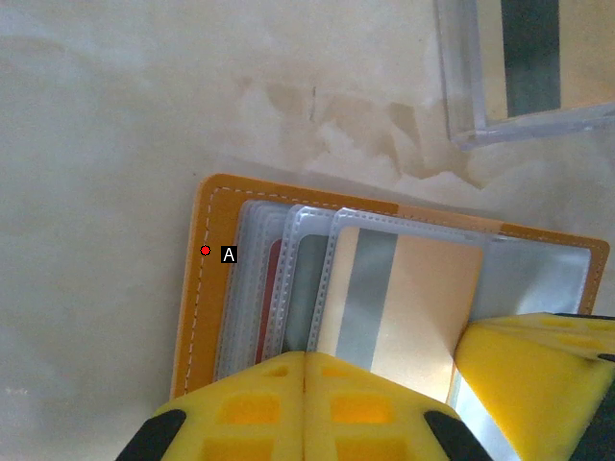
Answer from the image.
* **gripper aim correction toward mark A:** 23 millimeters left and 30 millimeters up
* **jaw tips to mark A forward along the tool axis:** 8 millimeters
